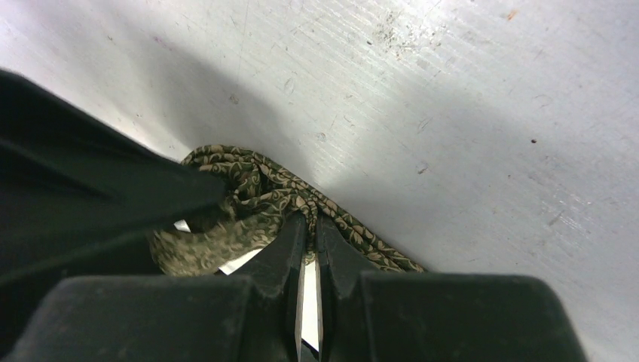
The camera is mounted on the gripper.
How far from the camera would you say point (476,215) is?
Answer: 0.11 m
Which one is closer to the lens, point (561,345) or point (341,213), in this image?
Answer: Point (561,345)
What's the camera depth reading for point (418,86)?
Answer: 0.09 m
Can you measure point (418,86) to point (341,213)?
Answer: 0.07 m
